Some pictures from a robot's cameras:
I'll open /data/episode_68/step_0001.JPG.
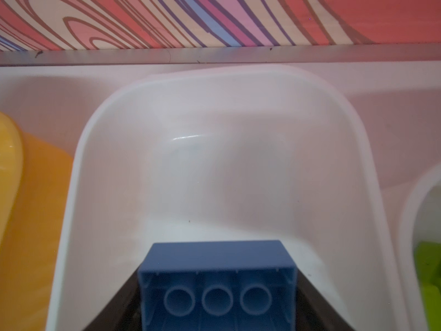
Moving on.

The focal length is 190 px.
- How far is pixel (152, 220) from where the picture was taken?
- 15.7 cm
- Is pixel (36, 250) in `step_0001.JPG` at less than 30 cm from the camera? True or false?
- True
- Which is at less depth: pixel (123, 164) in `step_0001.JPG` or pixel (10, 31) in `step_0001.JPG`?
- Pixel (123, 164) in `step_0001.JPG`
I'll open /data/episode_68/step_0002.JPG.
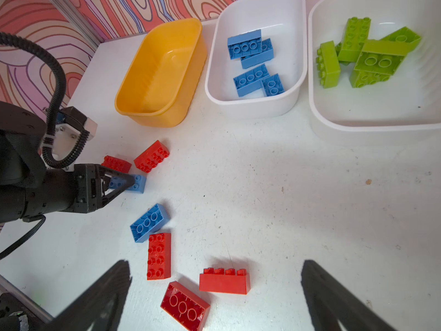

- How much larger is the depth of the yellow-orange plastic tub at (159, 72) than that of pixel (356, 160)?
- 21.1 cm
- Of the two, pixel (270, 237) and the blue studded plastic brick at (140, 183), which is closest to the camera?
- Pixel (270, 237)
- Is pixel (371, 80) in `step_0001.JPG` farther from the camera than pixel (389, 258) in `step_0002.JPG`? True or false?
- False
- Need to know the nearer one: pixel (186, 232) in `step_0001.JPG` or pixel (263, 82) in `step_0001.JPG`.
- Pixel (263, 82) in `step_0001.JPG`
